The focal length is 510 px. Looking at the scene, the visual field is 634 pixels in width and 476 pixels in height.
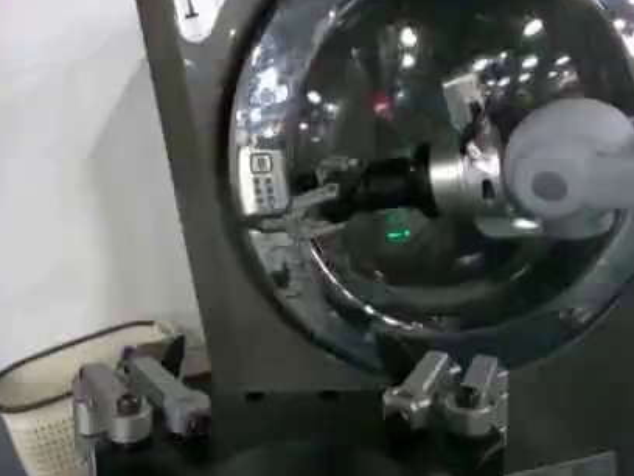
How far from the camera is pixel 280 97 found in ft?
1.899

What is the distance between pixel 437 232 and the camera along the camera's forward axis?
0.708 metres

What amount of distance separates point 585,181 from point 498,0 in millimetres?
325

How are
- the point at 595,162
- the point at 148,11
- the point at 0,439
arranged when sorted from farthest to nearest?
the point at 0,439 > the point at 148,11 > the point at 595,162

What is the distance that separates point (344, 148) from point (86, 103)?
38.51 inches

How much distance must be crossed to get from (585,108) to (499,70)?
258 mm

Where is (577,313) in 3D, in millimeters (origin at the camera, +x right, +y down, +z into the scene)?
(346, 101, 729)

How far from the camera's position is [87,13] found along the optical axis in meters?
1.291

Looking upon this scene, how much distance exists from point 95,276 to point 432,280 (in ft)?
3.405

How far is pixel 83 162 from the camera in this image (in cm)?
134.4

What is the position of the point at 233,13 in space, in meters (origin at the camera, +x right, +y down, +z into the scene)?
(-0.097, -0.259, 0.578)

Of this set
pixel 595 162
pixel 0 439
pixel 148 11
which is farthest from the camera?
pixel 0 439

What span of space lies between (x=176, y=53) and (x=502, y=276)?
0.508 m

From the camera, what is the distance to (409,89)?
65.7 centimetres

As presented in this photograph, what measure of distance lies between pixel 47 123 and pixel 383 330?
3.719ft

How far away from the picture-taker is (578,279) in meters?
0.702

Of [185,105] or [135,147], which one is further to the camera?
[135,147]

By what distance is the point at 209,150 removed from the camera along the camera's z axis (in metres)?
0.606

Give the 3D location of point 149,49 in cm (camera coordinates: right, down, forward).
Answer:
(-20.2, -22.8, 59.6)

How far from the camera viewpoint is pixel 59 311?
1.393 metres

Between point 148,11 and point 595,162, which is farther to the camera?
point 148,11

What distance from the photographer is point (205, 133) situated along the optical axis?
60.2 cm

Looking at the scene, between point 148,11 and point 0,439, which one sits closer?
point 148,11
